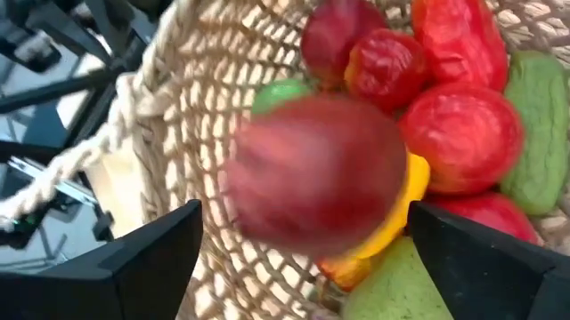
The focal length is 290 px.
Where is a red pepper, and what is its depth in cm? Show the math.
Position in the image: (456, 31)
Endpoints: (423, 45), (504, 45)
Apparent size = 504 − 423 = 81 px
True size ≈ 5.9 cm
Distance = focal length × true size / apparent size = 290 × 5.9 / 81 = 21.1 cm
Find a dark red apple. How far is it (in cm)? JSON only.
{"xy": [289, 187], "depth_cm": 12.2}
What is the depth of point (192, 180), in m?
0.226
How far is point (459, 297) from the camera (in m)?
0.082
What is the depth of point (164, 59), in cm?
14.4
